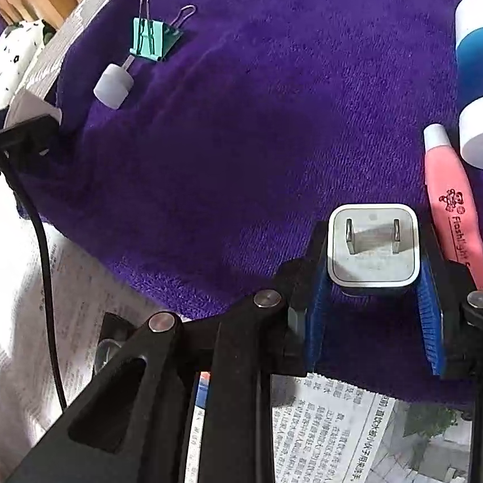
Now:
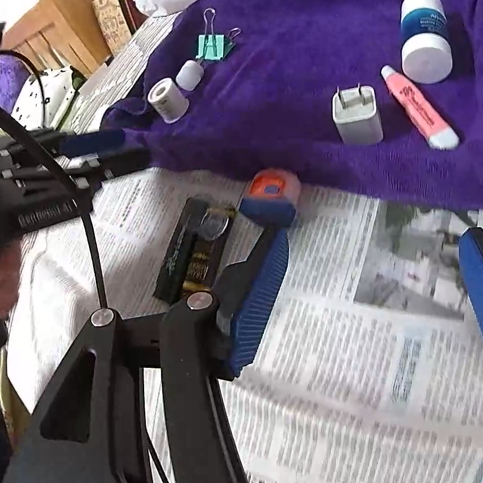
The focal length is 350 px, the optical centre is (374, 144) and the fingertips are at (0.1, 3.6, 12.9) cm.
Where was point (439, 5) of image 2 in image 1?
out of view
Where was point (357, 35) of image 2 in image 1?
[375, 42]
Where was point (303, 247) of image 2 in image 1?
[275, 438]
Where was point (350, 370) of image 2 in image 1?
out of view
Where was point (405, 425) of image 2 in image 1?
out of view
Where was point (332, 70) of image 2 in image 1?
[331, 102]
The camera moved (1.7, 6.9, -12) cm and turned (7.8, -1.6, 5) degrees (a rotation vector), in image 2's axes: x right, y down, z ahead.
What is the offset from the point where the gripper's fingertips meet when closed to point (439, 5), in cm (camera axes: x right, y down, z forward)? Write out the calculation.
Match in image 1: out of view, so can't triangulate
Estimated depth ≈ 26.2 cm
Right of the camera ≈ 5.2 cm
Down from the camera ≈ -11.2 cm
Offset = (right, down, depth) − fingertips = (5.2, -11.2, 26.2) − (0.1, 3.6, 12.9) = (5.1, -14.8, 13.3) cm
Between the fingers? no
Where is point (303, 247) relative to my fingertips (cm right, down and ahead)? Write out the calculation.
Match in image 1: (275, 438)
Lens distortion: too large to triangulate
Estimated depth ≈ 20.1 cm
Right of the camera ≈ -4.2 cm
Down from the camera ≈ 6.2 cm
Offset = (right, down, depth) − fingertips = (-4.2, 6.2, 20.1) − (0.1, 3.6, 12.9) = (-4.3, 2.6, 7.2) cm
Between the fingers? no
